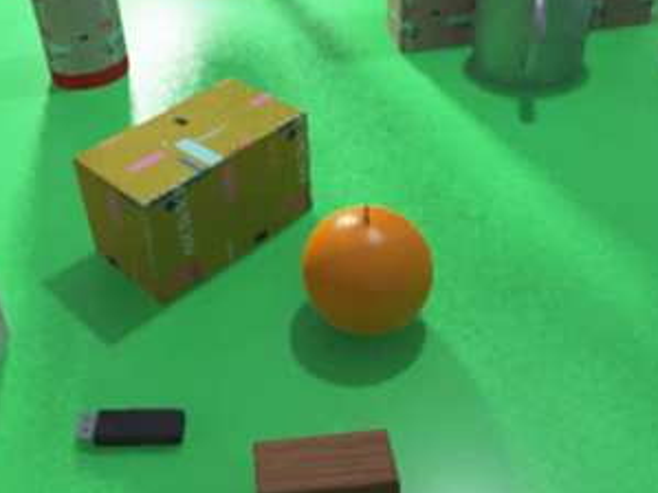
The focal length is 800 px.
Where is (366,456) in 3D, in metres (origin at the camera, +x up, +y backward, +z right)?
(-0.083, -0.329, 0.014)

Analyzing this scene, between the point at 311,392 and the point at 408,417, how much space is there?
4.7 cm

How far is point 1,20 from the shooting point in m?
0.757

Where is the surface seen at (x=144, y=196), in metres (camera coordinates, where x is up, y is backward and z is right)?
(0.025, -0.401, -0.094)

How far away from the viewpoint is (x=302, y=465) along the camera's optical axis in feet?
1.069

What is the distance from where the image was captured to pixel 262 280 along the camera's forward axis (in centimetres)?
45.7

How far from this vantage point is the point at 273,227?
0.484 meters

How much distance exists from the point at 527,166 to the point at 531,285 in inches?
4.42

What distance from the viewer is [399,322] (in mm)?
400

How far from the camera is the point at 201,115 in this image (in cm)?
46.1

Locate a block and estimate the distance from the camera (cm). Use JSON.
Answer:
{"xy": [326, 485], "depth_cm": 31.9}

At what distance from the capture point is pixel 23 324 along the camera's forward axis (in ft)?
1.422

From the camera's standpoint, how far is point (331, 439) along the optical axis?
33.5 centimetres
